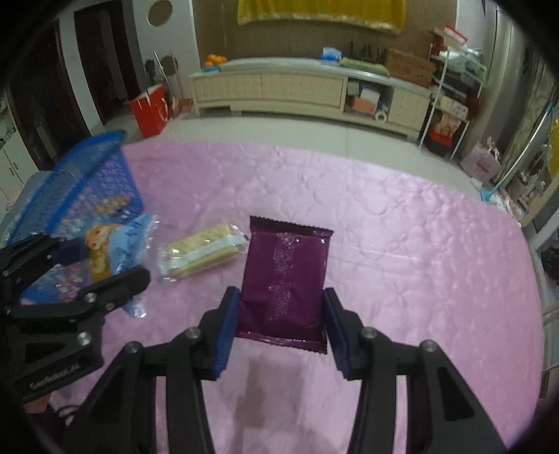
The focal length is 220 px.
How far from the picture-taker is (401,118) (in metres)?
1.115

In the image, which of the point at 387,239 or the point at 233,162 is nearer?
the point at 387,239

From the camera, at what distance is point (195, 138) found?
4.084ft

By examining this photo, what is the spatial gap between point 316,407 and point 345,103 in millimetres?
1551

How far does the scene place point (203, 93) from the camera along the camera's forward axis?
1.274 meters

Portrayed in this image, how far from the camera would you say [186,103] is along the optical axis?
5.201ft

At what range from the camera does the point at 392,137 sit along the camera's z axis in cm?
122.0

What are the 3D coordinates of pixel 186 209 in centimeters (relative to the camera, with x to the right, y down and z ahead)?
(-13.6, -4.0, 28.7)

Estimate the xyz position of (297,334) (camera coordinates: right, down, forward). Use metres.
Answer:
(0.009, 0.051, 0.104)

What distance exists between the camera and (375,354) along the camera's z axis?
61mm

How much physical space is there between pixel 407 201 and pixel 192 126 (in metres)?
1.569

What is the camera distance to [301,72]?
1048 mm

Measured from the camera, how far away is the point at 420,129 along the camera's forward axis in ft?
3.675

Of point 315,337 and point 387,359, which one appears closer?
point 387,359

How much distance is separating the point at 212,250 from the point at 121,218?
0.504 feet

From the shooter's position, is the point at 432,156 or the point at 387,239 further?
the point at 432,156

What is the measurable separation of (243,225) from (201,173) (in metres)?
0.142

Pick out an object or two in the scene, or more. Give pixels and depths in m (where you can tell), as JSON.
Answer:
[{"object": "red bag", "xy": [149, 110], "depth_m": 1.146}, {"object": "blue basket", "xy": [84, 189]}, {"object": "purple snack packet", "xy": [284, 279], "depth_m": 0.117}, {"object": "pink quilted cloth", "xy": [401, 244], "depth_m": 0.246}]
